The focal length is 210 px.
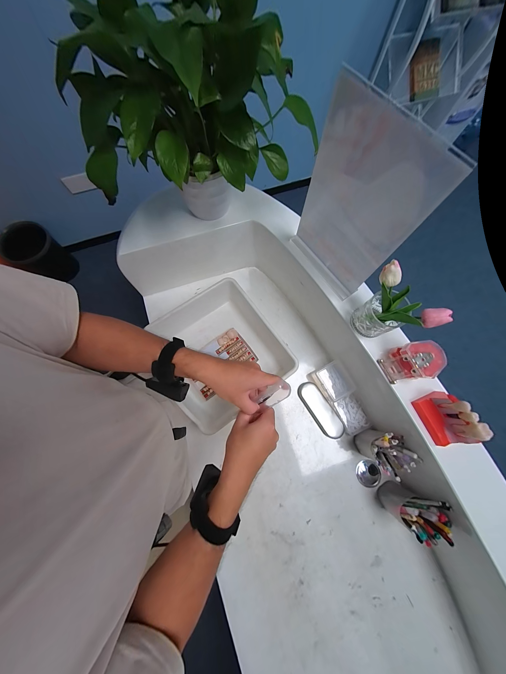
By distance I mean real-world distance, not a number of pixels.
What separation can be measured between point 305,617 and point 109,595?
1.964ft

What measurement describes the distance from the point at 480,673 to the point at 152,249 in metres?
1.256

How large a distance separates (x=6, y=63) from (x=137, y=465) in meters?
1.062

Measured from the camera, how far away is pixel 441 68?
1237mm

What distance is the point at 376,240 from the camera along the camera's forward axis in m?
0.378

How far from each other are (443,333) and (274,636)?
1.861 meters

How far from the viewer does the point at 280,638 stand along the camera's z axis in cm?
50.5

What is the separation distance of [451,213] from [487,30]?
38.00 inches

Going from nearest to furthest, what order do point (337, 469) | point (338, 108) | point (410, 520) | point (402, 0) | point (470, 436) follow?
1. point (338, 108)
2. point (470, 436)
3. point (410, 520)
4. point (337, 469)
5. point (402, 0)

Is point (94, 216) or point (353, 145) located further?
point (94, 216)

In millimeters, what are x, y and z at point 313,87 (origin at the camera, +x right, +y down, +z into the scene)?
(379, -1555, 1339)

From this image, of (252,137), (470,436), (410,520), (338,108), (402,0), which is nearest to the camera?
(338,108)

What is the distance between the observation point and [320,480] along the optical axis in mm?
588

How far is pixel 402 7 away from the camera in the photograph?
3.342ft

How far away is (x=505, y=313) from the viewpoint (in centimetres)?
190.4

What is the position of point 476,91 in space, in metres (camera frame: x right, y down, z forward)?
(1.373, -1.506, 1.316)

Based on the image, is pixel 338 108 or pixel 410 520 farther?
pixel 410 520

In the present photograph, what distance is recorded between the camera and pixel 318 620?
514 millimetres

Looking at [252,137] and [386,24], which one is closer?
[252,137]

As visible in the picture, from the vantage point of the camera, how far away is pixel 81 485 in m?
0.197

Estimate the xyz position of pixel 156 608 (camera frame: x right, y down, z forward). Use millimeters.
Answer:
(-118, 332, 262)

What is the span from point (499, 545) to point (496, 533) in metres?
0.018

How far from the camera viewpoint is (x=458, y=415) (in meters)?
0.395
